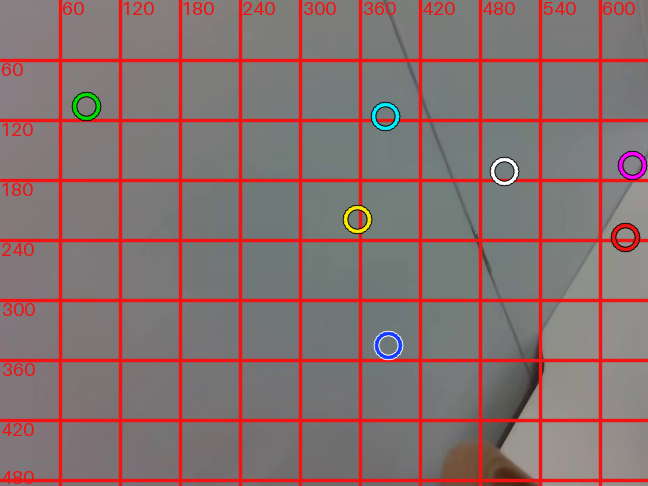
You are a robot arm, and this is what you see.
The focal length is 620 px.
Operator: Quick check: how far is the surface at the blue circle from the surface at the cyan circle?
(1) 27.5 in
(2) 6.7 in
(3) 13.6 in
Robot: (2) 6.7 in
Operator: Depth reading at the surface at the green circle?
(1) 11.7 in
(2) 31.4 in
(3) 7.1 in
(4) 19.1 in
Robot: (1) 11.7 in
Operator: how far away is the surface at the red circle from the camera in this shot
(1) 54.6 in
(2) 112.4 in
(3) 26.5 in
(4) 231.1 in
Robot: (3) 26.5 in
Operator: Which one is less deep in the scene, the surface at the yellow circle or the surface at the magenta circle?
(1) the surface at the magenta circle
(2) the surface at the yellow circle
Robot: (2) the surface at the yellow circle
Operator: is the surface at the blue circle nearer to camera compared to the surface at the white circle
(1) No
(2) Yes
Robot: (2) Yes
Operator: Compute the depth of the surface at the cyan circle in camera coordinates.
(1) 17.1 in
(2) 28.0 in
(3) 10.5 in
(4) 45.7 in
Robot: (1) 17.1 in
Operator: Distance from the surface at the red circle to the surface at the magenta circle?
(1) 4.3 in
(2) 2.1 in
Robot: (1) 4.3 in
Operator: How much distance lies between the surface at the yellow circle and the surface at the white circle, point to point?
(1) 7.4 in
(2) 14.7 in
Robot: (1) 7.4 in
